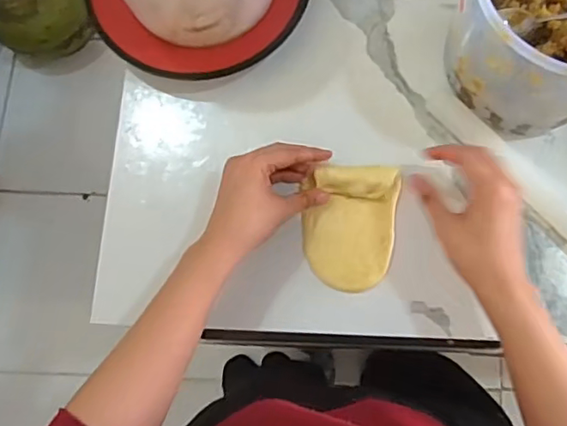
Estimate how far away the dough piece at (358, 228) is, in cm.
50.3
